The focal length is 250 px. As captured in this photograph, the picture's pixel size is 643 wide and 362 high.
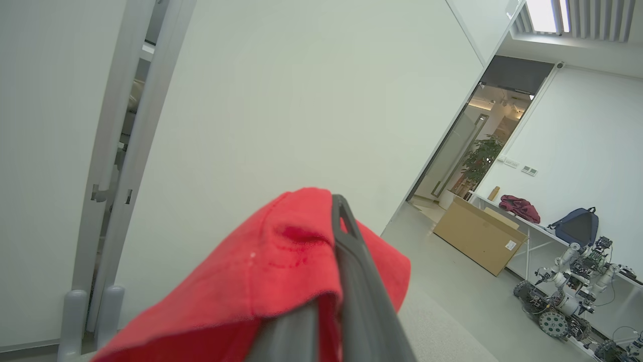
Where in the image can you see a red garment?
[261,271]

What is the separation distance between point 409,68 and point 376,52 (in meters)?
0.13

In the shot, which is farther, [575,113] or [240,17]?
[575,113]

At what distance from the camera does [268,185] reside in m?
0.64

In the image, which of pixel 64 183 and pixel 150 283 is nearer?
pixel 64 183

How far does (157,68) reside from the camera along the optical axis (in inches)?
15.65

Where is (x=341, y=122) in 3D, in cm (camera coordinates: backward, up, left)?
(-64.4, 20.1, -4.9)

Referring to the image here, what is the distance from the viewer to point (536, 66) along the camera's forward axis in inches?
116.74

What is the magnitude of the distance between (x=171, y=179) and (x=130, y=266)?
24.1 cm

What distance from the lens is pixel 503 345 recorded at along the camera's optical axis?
141.0cm

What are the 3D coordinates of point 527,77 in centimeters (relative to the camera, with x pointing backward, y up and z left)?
(-303.2, 155.2, -260.3)

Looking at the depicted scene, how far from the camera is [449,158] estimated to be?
3.94 m

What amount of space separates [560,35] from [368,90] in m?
3.34

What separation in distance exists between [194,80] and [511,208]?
3.28 metres

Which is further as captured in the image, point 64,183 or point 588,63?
point 588,63

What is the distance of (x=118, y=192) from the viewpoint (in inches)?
18.56

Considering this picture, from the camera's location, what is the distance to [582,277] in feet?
6.10

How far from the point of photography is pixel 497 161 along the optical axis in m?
3.04
